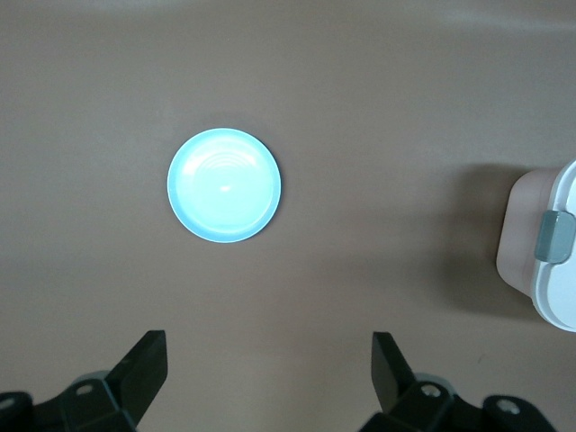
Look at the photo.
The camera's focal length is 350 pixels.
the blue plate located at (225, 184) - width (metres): 0.186
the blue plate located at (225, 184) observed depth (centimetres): 57.5
